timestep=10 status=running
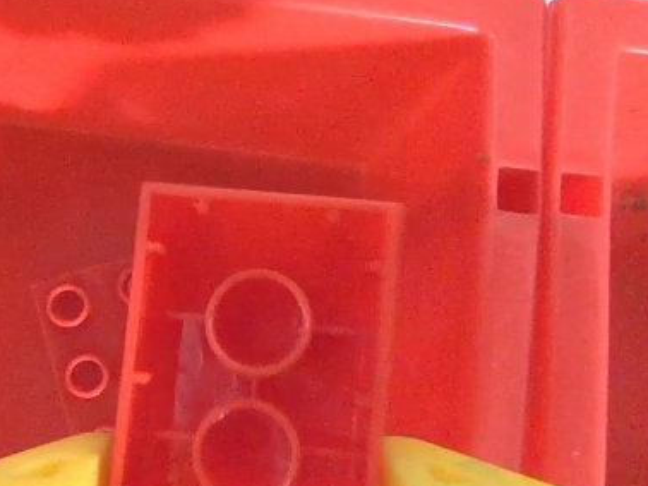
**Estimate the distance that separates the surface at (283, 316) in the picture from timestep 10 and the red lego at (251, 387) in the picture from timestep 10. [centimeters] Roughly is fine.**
1 cm

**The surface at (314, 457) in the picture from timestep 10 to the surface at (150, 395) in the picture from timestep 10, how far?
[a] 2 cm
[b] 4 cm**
a

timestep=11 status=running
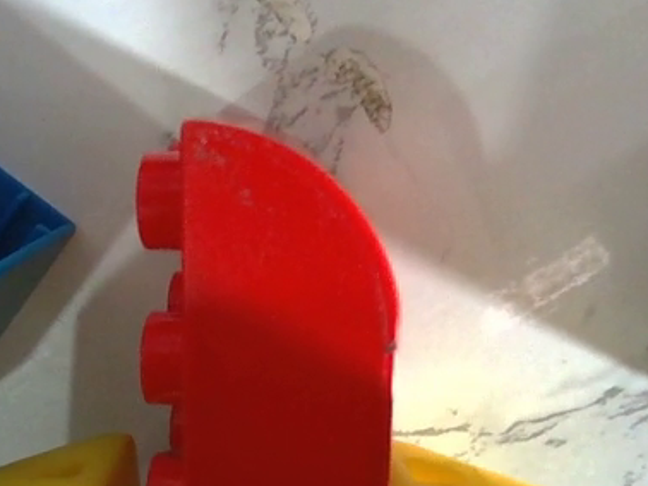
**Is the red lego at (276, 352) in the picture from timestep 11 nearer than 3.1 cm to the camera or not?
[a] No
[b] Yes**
a

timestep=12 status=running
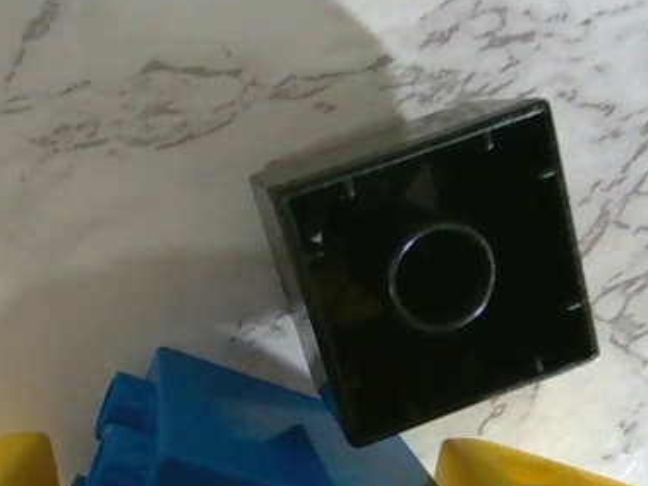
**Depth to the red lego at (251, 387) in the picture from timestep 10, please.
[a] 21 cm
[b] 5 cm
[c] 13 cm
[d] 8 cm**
d

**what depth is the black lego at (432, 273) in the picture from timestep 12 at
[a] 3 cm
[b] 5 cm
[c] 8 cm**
c

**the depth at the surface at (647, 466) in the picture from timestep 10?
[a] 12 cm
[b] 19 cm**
b

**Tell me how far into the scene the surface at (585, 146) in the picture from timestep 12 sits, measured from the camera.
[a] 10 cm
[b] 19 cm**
a

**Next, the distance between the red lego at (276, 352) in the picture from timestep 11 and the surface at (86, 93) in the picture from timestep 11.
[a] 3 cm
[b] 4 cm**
b

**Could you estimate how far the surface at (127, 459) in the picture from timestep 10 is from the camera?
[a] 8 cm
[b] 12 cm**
a

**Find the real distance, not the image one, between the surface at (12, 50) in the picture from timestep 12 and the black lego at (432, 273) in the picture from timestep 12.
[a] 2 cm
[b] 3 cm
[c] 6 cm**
c

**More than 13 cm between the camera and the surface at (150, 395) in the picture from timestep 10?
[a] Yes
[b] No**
b

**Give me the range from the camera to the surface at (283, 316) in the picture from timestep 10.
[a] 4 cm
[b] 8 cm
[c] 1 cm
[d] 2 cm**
b

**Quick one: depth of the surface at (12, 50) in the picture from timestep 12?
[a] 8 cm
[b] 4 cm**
a

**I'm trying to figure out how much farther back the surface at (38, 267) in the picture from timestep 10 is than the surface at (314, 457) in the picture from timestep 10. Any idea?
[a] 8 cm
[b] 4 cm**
a

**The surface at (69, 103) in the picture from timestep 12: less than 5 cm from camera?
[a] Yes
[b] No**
b

